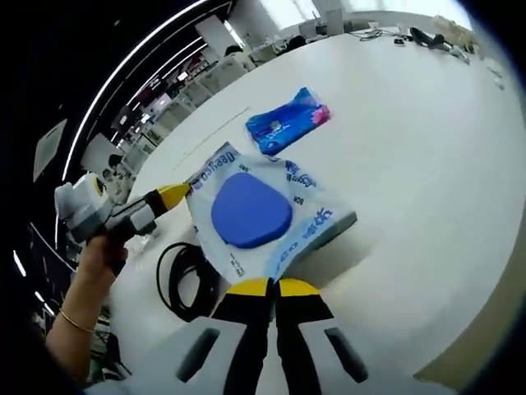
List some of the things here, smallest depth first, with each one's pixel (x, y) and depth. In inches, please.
black coiled cable: [191, 257], 8.3 in
blue tissue pack: [274, 131], 10.7 in

